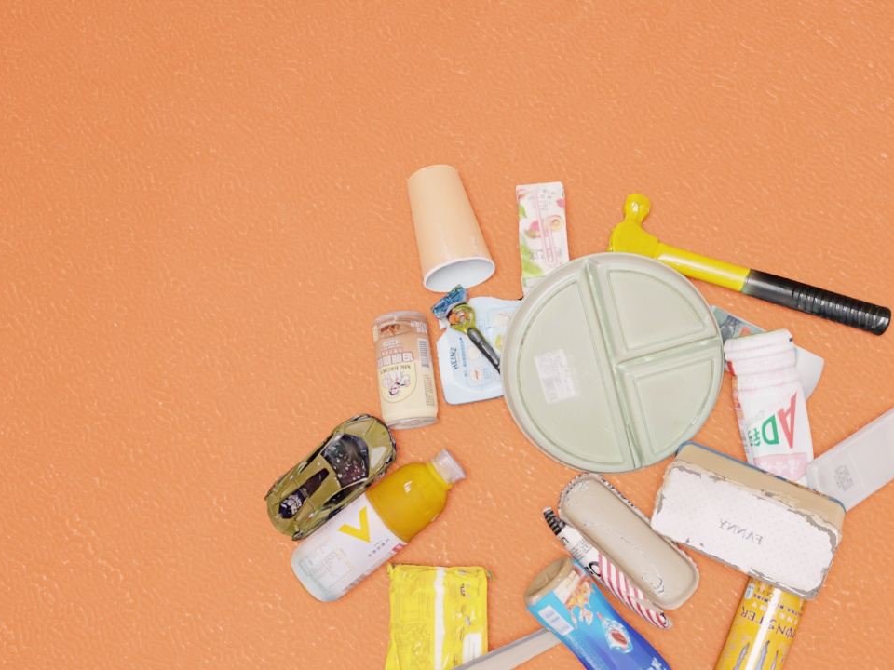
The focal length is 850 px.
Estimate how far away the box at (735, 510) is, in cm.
81.5
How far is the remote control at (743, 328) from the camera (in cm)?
89.6
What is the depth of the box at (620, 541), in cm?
83.6
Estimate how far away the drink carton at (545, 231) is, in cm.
90.8
